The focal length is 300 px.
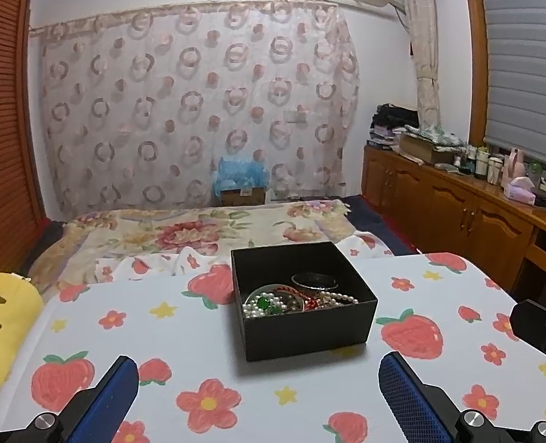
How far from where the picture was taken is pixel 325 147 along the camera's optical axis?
221.0 centimetres

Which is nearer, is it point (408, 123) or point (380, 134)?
point (408, 123)

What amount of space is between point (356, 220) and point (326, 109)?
112.4cm

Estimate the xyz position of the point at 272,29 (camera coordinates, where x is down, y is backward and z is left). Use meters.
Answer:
(-1.404, -1.847, -0.015)

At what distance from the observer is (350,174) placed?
2370 millimetres

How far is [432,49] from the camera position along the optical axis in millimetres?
1733

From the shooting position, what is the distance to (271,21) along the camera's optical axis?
1820 millimetres

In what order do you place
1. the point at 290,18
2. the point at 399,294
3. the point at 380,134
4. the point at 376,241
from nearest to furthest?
the point at 399,294 → the point at 376,241 → the point at 290,18 → the point at 380,134

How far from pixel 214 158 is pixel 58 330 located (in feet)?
6.331

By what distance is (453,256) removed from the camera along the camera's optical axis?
0.473 m

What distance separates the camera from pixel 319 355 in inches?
10.75

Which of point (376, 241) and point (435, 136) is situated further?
point (435, 136)

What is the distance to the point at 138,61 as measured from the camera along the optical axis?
1.713 meters

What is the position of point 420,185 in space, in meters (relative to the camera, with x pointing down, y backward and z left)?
(-0.255, -1.702, -0.911)

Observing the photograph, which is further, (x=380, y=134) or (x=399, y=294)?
(x=380, y=134)

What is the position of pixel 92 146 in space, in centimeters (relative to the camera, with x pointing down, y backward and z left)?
(-58.9, -182.8, 126.3)

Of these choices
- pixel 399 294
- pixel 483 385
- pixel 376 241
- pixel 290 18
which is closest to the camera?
pixel 483 385

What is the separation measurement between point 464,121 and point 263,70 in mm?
1438

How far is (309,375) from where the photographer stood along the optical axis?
0.248 metres

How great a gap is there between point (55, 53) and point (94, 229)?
153.7cm

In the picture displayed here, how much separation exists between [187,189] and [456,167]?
5.973ft

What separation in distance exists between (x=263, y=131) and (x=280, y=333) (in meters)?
2.022

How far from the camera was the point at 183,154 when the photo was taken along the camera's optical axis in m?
2.039
